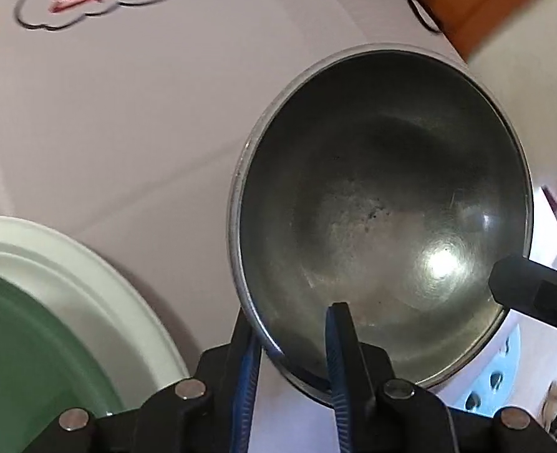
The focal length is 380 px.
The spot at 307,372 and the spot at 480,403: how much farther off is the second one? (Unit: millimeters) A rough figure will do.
435 millimetres.
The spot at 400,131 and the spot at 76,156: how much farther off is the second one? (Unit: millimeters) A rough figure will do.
73 millimetres.
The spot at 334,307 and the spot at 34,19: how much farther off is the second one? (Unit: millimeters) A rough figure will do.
100 millimetres.
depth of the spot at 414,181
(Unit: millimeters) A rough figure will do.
136 millimetres.
